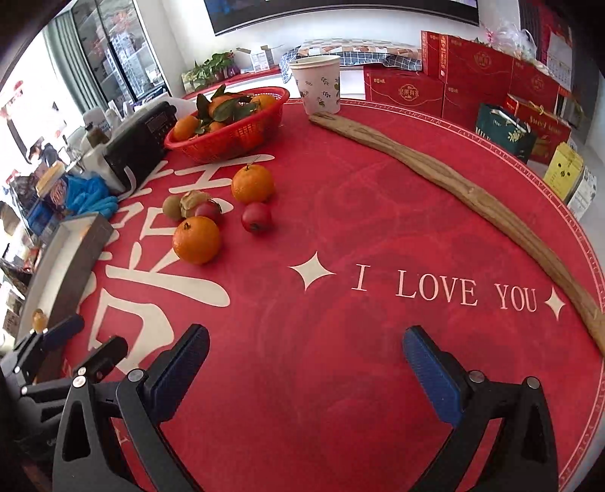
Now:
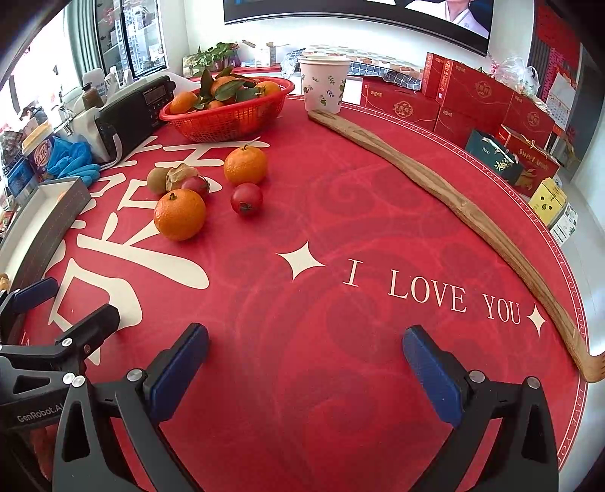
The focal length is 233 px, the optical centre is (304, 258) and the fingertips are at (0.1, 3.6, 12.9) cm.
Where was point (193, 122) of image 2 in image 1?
[197, 147]
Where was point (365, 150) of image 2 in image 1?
[367, 148]
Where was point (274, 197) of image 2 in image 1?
[282, 211]
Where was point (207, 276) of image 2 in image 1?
[228, 294]
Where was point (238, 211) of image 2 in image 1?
[249, 231]
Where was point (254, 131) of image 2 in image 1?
[257, 145]
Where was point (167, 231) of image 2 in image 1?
[186, 258]
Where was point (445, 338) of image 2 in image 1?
[457, 334]
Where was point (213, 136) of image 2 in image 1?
[219, 156]
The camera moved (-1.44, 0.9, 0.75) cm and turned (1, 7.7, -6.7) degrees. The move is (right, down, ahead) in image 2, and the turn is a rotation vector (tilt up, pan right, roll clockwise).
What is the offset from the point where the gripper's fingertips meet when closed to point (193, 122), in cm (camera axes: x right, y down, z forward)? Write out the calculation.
In image 1: (197, 147)
Lens distortion: too large to triangulate
Depth ≈ 19.2 cm
Right of the camera ≈ -11.6 cm
Down from the camera ≈ -14.1 cm
From the fingertips = (right, down, depth) - fingertips = (-11.6, -14.1, 19.2) - (0.1, 3.6, 12.9) = (-11.7, -17.7, 6.3) cm
Would closing now pinch that exact spot? no
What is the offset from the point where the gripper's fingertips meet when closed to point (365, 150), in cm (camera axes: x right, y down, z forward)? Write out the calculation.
In image 1: (367, 148)
Lens distortion: too large to triangulate
Depth ≈ 22.2 cm
Right of the camera ≈ 6.4 cm
Down from the camera ≈ -11.4 cm
From the fingertips = (right, down, depth) - fingertips = (6.4, -11.4, 22.2) - (0.1, 3.6, 12.9) = (6.3, -15.0, 9.3) cm
Would closing now pinch that exact spot? no
